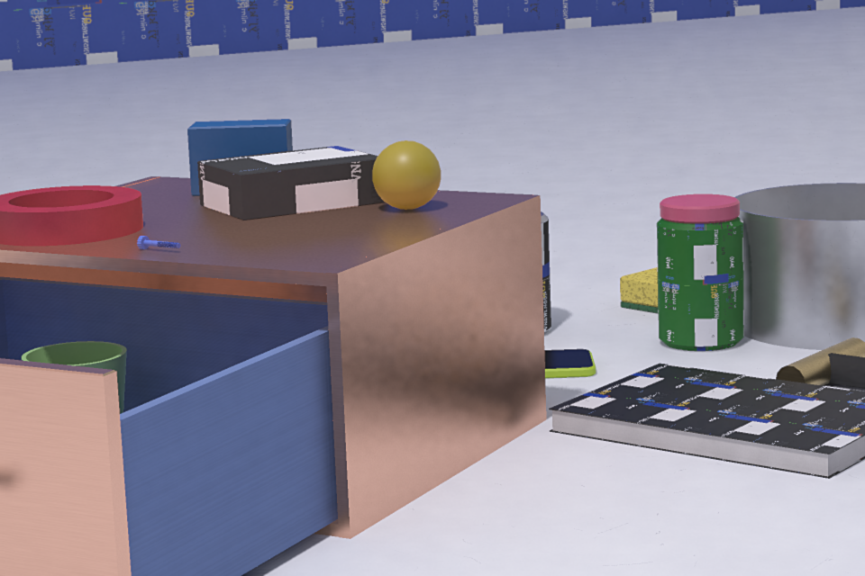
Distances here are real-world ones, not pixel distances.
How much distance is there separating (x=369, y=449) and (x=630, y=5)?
3.750 m

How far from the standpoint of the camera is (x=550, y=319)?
192.3cm

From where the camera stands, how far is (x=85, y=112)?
371.7 cm

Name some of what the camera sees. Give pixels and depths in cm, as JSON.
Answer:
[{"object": "box", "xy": [287, 182], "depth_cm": 155.2}, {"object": "bolt", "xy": [146, 242], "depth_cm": 143.9}]

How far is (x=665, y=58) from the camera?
4.239 m

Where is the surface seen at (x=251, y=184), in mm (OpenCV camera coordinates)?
(-133, -76, 1539)

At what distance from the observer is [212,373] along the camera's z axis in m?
1.494

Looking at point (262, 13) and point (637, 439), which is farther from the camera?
point (262, 13)

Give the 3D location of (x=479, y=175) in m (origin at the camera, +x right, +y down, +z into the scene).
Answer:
(0.064, -0.154, 2.847)

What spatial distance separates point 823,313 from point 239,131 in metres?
0.538

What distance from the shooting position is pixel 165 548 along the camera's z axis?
1.212m

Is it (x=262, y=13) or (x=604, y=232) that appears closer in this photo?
(x=604, y=232)

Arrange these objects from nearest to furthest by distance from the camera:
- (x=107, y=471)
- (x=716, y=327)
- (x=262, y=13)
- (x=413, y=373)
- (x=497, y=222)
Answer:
1. (x=107, y=471)
2. (x=413, y=373)
3. (x=497, y=222)
4. (x=716, y=327)
5. (x=262, y=13)

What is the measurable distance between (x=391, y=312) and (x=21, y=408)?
308 mm

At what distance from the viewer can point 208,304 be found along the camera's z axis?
148.3 centimetres

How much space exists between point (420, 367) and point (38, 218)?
288mm

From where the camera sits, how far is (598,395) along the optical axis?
1.630 m

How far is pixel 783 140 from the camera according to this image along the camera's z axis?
3.052m
